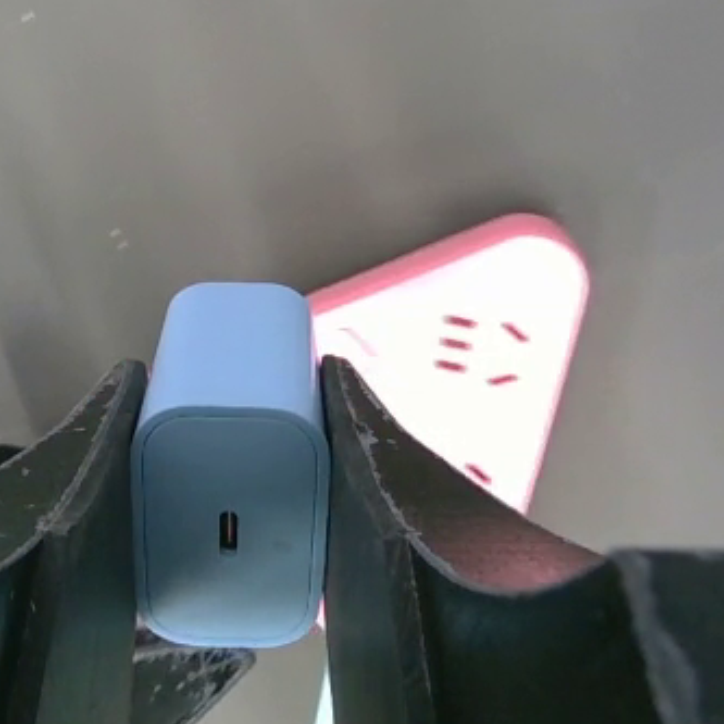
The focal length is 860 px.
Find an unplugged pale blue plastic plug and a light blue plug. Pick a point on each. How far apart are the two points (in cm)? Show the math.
Unplugged pale blue plastic plug: pixel (231, 468), depth ≈ 10.9 cm
Light blue plug: pixel (227, 525), depth ≈ 11.1 cm
Difference in the image plane ≈ 0.8 cm
Depth difference = 11.1 − 10.9 = 0.2 cm
Straight-line distance = √(difference in the image plane² + depth difference²) = √(0.8² + 0.2²) = 0.8 cm
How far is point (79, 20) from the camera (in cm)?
29.8
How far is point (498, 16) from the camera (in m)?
0.24
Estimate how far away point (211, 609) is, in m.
0.12
